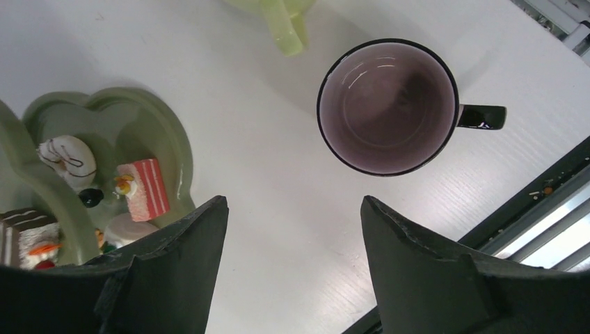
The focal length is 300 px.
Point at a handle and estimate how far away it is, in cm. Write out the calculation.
Location: (484, 117)
Endpoints: (461, 116), (505, 118)
Span in pixels = √((505 − 461)² + (118 − 116)²) = 44 px
Real span ≈ 2.7 cm
Depth = focal length × real span ÷ span in pixels = 300 × 2.7 ÷ 44 = 18.4 cm
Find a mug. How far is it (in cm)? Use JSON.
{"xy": [392, 113], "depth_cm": 26.8}
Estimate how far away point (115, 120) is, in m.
0.352
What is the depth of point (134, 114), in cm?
34.3
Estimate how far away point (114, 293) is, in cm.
5.6
